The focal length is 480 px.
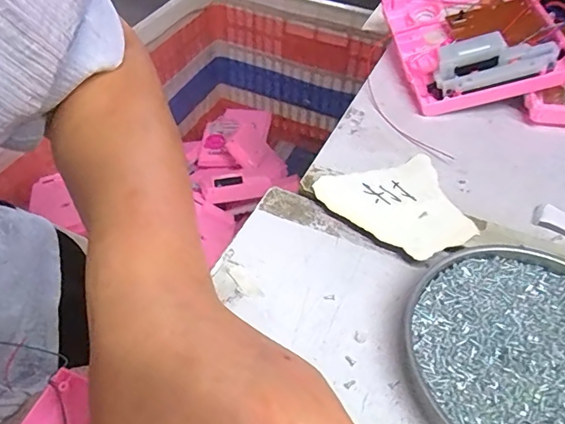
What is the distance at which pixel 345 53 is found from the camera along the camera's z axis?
115.8 centimetres

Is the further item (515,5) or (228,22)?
(228,22)

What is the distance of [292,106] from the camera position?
132.8 cm

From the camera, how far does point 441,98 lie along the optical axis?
16.52 inches

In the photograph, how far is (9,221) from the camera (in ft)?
1.219

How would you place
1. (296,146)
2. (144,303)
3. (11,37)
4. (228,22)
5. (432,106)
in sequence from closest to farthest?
(144,303) → (11,37) → (432,106) → (228,22) → (296,146)

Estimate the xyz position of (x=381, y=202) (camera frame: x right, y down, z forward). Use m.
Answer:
(0.072, -0.007, 0.353)

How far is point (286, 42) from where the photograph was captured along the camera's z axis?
122.2 centimetres

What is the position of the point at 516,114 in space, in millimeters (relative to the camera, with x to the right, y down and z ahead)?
(206, -86, 428)

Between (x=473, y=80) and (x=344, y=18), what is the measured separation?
0.784 metres

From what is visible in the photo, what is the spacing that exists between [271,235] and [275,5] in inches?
38.63

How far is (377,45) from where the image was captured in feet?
3.554

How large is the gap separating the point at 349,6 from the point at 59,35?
968 mm

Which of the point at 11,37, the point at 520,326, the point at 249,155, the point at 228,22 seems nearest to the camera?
the point at 11,37

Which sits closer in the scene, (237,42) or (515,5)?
(515,5)

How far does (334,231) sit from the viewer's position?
343mm

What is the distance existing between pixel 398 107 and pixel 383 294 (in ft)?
0.630

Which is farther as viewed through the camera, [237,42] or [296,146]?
[296,146]

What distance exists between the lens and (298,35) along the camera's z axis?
1.187 meters

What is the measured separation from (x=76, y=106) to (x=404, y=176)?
23.5 centimetres

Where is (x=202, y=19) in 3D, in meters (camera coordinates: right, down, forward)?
(-0.215, -0.520, 1.287)

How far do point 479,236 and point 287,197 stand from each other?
0.137 m

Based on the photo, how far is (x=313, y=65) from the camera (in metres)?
1.230
